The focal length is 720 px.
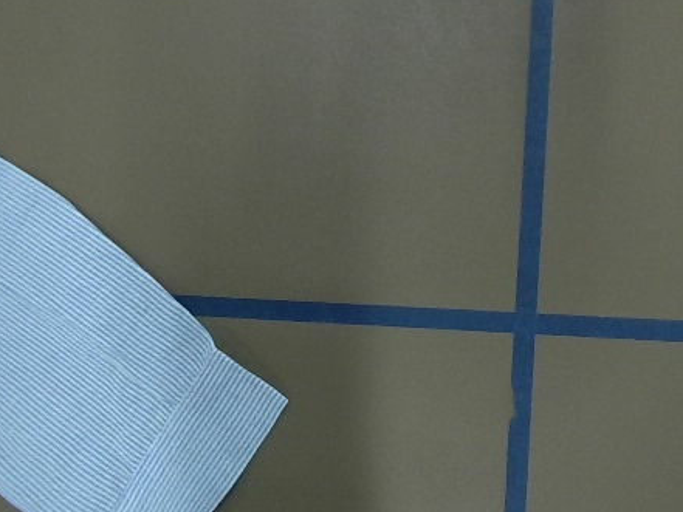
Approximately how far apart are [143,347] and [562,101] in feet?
0.757

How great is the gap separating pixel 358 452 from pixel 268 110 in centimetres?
17.0

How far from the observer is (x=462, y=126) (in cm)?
33.9

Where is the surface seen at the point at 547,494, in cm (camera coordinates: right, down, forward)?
(9.6, 11.1, 33.0)

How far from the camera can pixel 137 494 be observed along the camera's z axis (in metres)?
0.343

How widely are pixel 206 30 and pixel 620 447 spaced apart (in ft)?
0.915

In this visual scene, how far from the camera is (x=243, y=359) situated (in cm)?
34.8

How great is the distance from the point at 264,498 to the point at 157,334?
0.096 meters

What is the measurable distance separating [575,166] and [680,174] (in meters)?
0.047

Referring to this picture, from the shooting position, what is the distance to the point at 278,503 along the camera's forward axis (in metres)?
0.344

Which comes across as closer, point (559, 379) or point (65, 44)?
point (559, 379)

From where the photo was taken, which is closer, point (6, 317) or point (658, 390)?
point (658, 390)

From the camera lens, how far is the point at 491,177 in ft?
1.106

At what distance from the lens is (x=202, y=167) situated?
1.154ft

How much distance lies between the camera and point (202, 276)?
1.152 ft

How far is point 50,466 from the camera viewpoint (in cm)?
34.7

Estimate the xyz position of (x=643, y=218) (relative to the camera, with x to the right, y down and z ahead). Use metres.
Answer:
(0.138, -0.017, 0.330)

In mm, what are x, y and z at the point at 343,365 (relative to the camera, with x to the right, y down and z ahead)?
(1, 53, 342)

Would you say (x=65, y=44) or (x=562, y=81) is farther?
(x=65, y=44)

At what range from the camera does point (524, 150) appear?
0.336 metres

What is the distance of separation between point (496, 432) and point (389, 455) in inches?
2.03
